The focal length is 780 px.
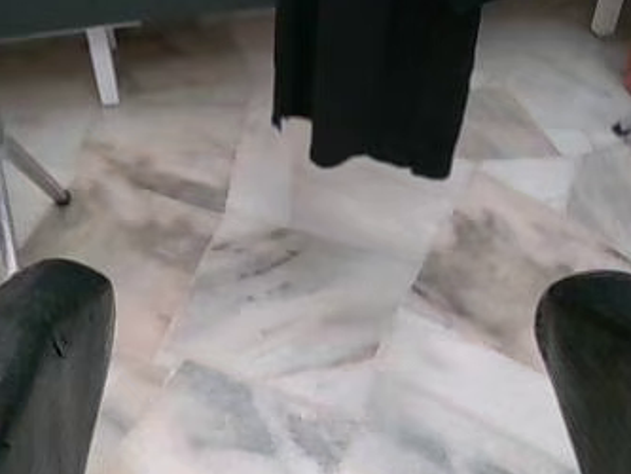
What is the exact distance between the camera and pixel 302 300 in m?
1.141

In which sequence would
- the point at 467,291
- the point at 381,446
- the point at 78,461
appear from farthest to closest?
1. the point at 467,291
2. the point at 381,446
3. the point at 78,461

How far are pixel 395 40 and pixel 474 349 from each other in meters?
0.434

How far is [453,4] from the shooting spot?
85.2cm

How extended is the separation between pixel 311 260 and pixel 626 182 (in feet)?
1.887

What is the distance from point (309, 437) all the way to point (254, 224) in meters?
0.418

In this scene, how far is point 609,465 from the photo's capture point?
0.086 metres

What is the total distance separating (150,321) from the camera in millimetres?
1112

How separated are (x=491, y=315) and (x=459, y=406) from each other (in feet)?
0.562

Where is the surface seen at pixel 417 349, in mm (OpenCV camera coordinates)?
(143, 157, 1072)

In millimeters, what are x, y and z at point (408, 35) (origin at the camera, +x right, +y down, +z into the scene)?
(112, -243, 933)

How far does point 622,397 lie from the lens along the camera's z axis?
8.2 cm

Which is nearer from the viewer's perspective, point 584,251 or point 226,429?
point 226,429

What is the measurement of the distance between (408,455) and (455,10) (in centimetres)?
53.0

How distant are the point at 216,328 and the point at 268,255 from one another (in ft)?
0.556

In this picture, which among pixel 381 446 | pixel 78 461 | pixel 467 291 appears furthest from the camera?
pixel 467 291

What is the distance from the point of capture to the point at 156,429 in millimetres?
974

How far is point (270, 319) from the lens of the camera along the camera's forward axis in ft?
3.658

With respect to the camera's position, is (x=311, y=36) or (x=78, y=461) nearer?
(x=78, y=461)

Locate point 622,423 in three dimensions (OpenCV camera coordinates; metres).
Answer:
(0.032, 0.020, 0.082)

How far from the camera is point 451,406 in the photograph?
1.002 metres

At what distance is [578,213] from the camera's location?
1288 mm

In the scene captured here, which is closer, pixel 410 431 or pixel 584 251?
pixel 410 431
